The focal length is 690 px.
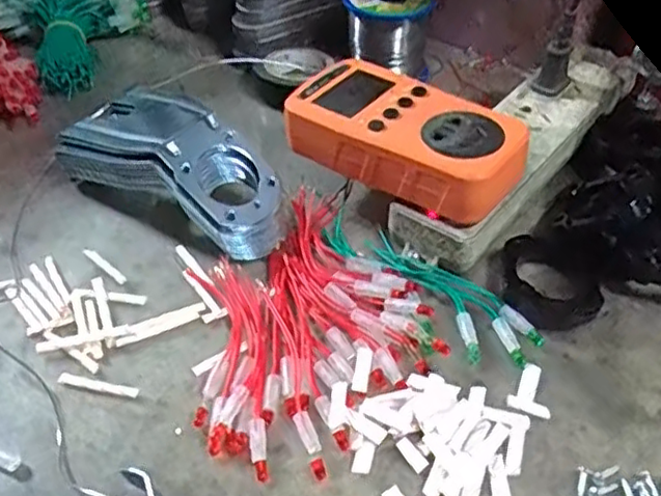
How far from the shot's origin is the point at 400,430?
0.304m

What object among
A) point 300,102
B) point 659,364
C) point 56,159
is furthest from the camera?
point 56,159

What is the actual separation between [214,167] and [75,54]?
171 millimetres

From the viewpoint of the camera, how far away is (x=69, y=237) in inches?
15.65

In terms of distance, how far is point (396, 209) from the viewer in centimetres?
37.0

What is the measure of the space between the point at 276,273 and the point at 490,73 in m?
0.248

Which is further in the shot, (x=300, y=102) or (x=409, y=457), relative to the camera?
(x=300, y=102)

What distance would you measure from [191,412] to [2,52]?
0.949 ft

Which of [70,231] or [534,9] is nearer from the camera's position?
[70,231]

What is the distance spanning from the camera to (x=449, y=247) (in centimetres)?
35.9

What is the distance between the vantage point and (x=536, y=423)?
0.311 m

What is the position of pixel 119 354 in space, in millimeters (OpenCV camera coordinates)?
(-105, 53, 342)

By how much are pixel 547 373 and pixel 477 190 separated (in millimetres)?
94

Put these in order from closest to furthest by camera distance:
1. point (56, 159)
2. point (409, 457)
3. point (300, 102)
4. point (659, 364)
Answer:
point (409, 457) < point (659, 364) < point (300, 102) < point (56, 159)

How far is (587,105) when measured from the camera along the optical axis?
0.422 metres

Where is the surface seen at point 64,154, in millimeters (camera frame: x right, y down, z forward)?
(-162, -57, 418)

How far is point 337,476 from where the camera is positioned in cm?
29.5

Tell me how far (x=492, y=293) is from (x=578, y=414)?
7.5cm

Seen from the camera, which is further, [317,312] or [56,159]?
[56,159]

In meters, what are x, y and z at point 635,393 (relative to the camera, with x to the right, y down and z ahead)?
(0.143, 0.068, 0.322)

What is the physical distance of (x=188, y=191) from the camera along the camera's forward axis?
14.58 inches

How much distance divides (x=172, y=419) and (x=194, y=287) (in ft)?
0.250

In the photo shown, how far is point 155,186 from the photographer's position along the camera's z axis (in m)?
0.387
